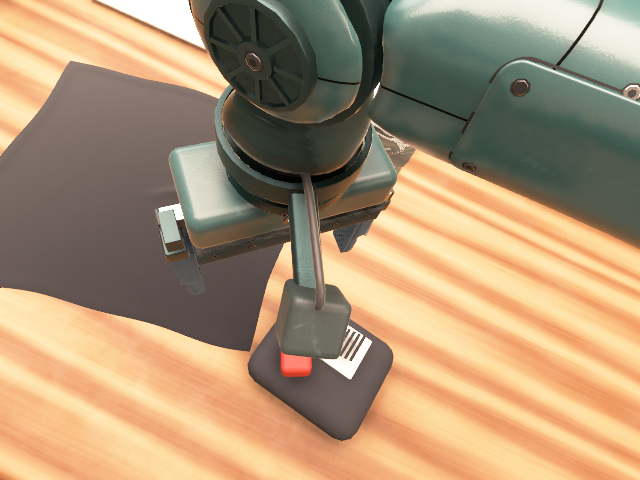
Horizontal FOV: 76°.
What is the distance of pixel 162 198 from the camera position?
0.539m

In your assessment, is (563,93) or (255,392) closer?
(563,93)

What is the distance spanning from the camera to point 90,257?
0.486 metres

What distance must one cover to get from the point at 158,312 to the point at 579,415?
0.530 meters

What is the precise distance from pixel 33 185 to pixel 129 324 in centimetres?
22.7

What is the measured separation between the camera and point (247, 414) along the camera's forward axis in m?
0.440

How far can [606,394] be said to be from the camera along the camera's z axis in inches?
20.81

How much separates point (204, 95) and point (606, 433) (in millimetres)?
720

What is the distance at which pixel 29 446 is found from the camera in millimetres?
393

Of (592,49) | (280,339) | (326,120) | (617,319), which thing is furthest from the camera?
(617,319)

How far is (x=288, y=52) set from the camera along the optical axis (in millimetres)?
106

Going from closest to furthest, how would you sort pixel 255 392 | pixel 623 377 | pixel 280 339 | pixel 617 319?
pixel 280 339
pixel 255 392
pixel 623 377
pixel 617 319

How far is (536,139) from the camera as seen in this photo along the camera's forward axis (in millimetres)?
101

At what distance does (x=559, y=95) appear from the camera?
91 mm

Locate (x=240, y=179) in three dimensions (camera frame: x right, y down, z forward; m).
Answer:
(-0.033, -0.025, 0.171)

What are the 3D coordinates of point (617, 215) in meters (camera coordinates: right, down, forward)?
(0.079, -0.006, 0.108)

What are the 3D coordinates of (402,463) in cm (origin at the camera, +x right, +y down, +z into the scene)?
(9.0, 24.5, 44.6)

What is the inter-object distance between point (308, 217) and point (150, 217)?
43.1cm

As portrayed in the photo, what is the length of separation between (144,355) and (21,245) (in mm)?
200

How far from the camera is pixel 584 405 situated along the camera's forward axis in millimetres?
516

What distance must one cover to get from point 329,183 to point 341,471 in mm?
378

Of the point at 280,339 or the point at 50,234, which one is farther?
the point at 50,234

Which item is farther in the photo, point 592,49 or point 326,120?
point 326,120
